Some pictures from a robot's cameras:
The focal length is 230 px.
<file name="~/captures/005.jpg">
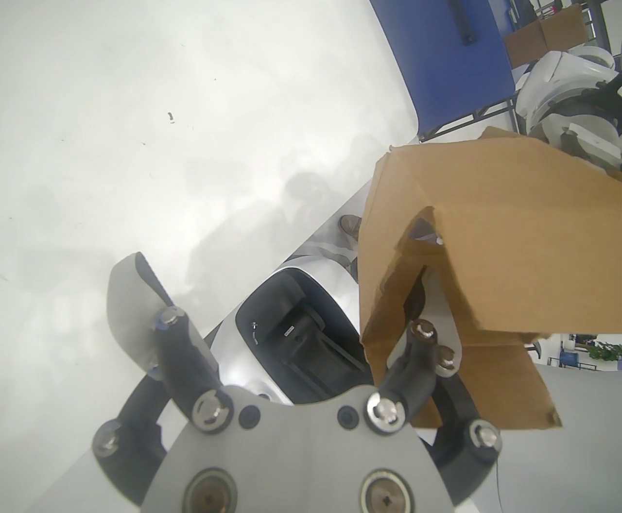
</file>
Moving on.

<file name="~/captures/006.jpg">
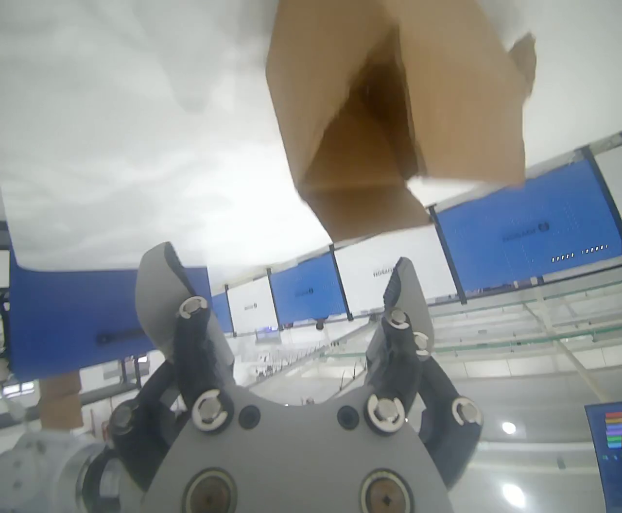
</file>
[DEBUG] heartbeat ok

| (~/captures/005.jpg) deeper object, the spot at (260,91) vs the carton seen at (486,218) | the spot at (260,91) |
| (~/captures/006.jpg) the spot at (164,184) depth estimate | 22 centimetres |
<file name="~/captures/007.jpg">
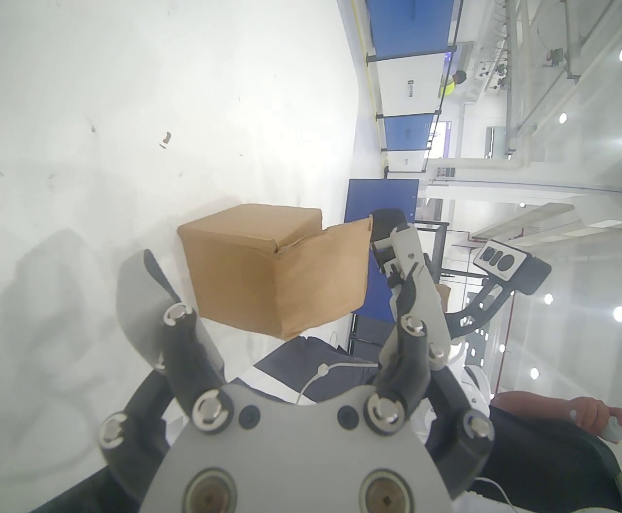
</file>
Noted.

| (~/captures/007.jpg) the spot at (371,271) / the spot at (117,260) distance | 61 centimetres |
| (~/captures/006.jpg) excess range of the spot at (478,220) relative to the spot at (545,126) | 224 centimetres |
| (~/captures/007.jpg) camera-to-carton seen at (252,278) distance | 15 centimetres |
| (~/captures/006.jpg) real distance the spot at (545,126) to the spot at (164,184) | 46 centimetres |
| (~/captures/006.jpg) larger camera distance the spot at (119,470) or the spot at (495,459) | the spot at (495,459) |
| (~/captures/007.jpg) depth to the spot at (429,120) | 423 centimetres |
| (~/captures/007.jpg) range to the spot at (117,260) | 13 centimetres |
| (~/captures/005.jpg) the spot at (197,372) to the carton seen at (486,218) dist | 10 centimetres |
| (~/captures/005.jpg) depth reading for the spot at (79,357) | 19 centimetres |
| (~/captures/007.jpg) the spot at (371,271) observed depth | 65 centimetres |
